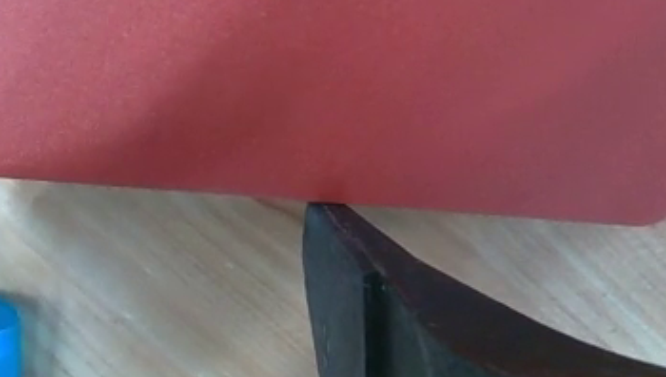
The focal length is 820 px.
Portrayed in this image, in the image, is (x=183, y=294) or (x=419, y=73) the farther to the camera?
(x=183, y=294)

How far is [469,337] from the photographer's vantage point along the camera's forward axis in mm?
85

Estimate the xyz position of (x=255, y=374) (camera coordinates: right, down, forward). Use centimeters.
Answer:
(-1.6, 3.7, 16.8)

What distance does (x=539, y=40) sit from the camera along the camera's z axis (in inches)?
5.33

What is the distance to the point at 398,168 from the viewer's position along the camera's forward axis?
142 millimetres

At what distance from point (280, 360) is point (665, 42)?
8.9cm

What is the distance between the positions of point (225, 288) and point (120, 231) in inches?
0.91

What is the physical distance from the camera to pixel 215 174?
14.0 centimetres

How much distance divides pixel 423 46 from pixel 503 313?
5.4cm

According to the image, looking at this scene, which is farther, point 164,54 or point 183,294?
point 183,294

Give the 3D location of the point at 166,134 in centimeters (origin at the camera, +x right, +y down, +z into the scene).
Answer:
(-2.8, -0.9, 13.6)

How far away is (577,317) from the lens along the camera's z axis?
16.3cm

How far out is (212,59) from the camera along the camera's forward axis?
132 millimetres

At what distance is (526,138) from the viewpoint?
0.142 meters

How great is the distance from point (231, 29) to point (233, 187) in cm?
2.8

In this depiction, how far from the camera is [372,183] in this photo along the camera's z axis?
14.3 centimetres

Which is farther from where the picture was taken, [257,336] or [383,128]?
[257,336]

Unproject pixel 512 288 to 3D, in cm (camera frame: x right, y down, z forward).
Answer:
(3.2, 1.8, 16.1)

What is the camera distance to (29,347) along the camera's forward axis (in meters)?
0.166

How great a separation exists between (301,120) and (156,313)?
0.053 meters
